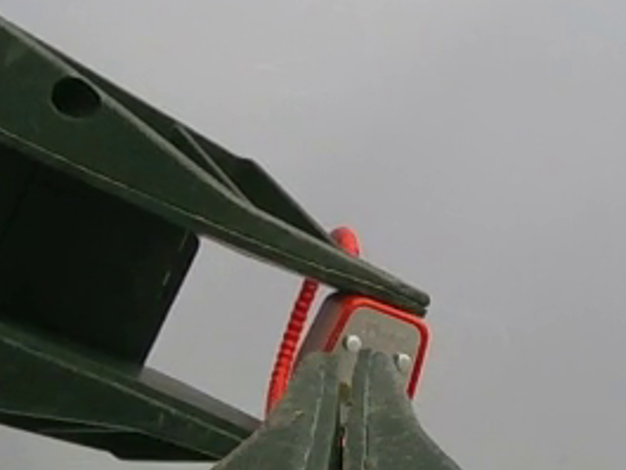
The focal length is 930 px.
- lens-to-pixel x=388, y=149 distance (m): 0.681
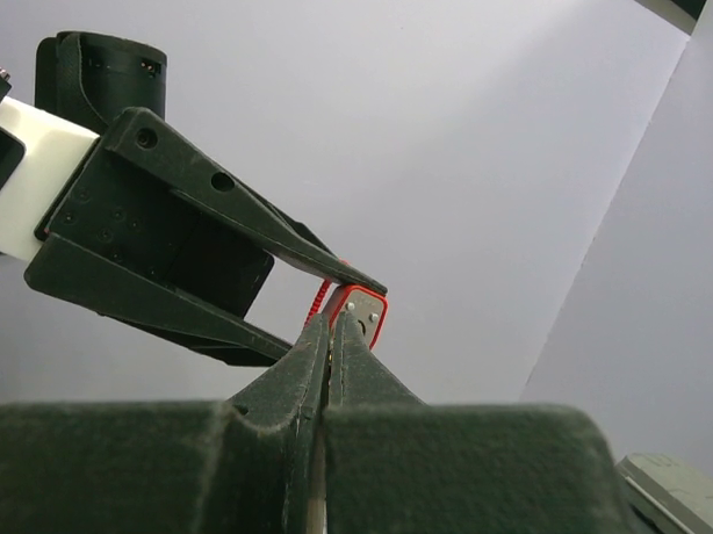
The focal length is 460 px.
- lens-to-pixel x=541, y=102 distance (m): 0.706
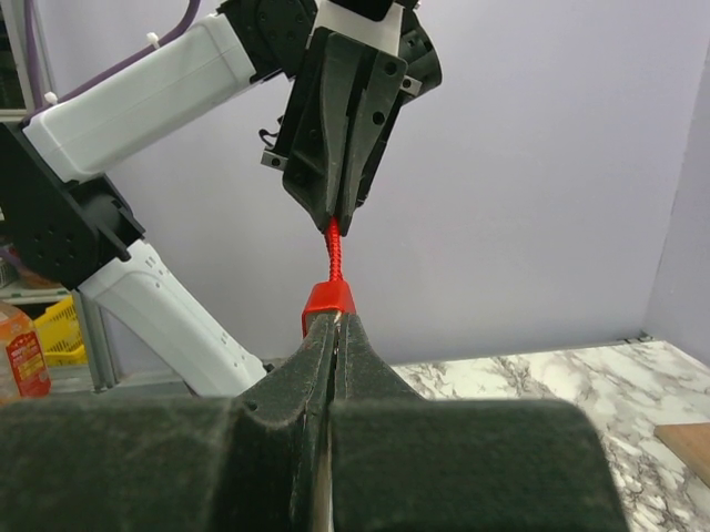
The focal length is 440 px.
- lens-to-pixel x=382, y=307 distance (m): 0.790
